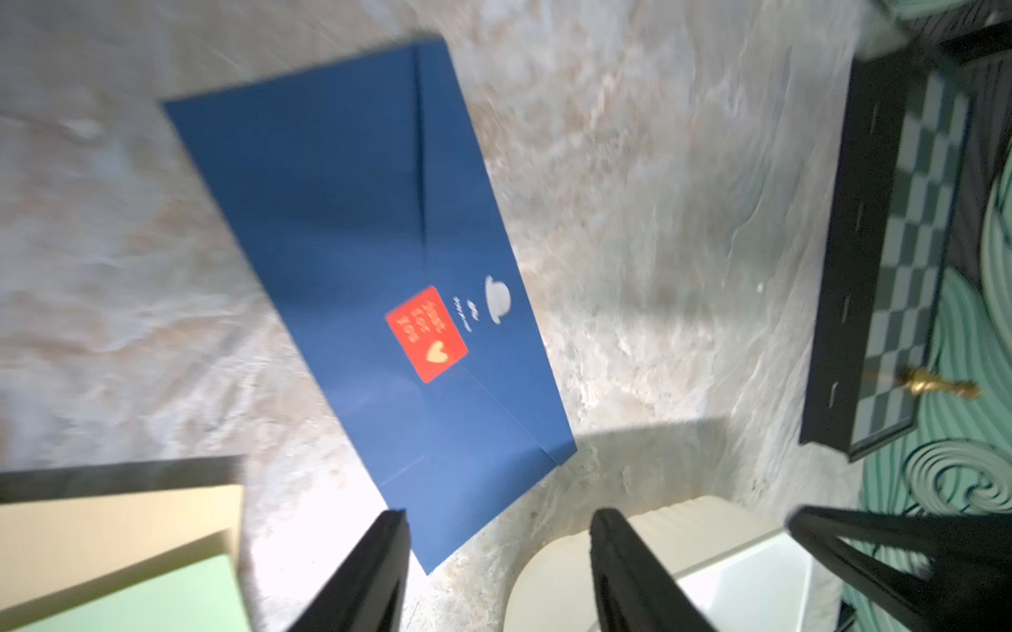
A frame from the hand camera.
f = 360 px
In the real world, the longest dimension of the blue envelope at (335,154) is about 22.0 centimetres.
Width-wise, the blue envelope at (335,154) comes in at 10.8 centimetres.
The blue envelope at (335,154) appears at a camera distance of 14.4 centimetres.
